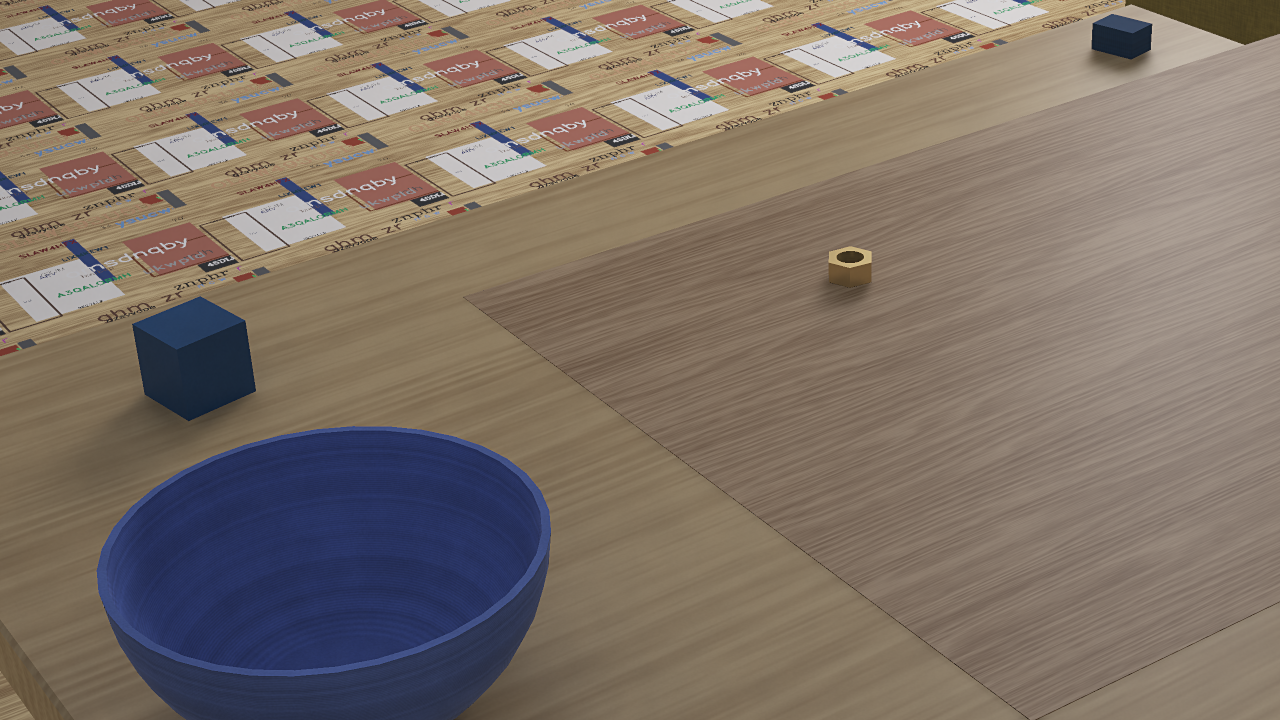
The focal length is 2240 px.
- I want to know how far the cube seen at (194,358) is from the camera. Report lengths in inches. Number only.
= 36.3
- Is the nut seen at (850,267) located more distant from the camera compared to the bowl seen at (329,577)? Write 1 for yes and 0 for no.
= 1
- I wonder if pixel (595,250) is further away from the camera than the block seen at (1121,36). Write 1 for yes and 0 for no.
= 0
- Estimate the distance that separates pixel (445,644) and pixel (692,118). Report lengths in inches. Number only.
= 85.8
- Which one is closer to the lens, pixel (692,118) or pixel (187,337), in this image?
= pixel (187,337)
